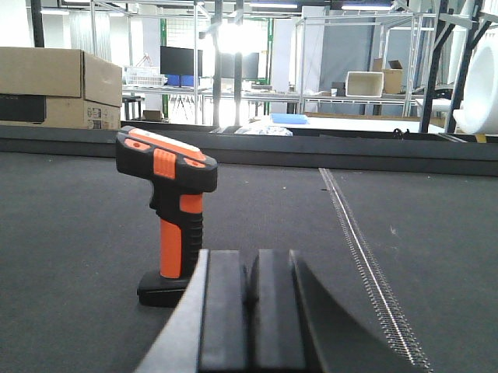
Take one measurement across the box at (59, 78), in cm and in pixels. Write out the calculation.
True size ≈ 13.2 cm
Endpoints: (58, 96), (63, 49)
Size in the image = √((63 - 58)² + (96 - 49)²) = 47 px
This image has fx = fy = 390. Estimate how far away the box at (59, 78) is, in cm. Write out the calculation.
Depth = focal length · true size / size in the image = 390 · 13.2 / 47 = 109.5 cm
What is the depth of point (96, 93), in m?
1.161
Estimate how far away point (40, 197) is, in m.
0.752
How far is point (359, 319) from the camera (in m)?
0.405
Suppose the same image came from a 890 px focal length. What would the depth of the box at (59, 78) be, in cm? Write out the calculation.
Depth = focal length · true size / size in the image = 890 · 13.2 / 47 = 250.0 cm
